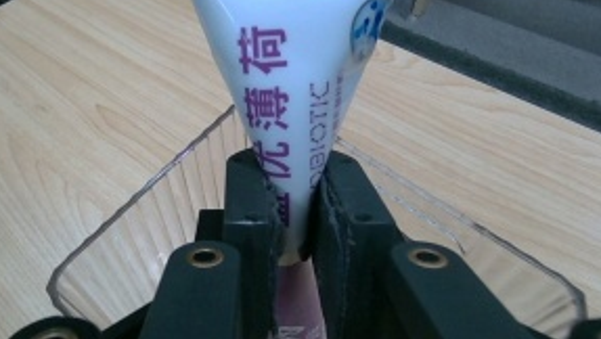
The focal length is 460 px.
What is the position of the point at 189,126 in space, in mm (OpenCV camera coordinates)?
(-73, -28, 291)

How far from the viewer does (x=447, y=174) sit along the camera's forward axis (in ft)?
0.937

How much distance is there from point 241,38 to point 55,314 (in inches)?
7.87

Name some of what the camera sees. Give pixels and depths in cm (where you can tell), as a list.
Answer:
- white toothpaste tube (292, 42): 7.6 cm
- clear ribbed plastic container (120, 220)

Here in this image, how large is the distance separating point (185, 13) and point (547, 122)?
27.8 centimetres

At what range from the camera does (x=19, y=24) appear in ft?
1.129

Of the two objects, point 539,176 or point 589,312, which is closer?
point 589,312

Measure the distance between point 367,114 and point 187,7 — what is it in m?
0.180

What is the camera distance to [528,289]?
245 mm

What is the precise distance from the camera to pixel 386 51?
0.353m

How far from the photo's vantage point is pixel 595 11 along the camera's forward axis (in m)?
1.445

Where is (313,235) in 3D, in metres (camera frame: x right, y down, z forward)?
(0.002, 0.014, 0.099)

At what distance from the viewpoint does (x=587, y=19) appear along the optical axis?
1.413m

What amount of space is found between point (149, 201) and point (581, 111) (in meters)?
1.285

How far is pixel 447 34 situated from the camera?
4.401ft

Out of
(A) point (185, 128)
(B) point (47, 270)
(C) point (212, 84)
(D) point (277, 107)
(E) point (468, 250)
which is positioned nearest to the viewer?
(D) point (277, 107)

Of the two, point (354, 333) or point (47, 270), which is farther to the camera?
point (47, 270)

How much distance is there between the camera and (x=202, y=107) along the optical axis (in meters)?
0.302
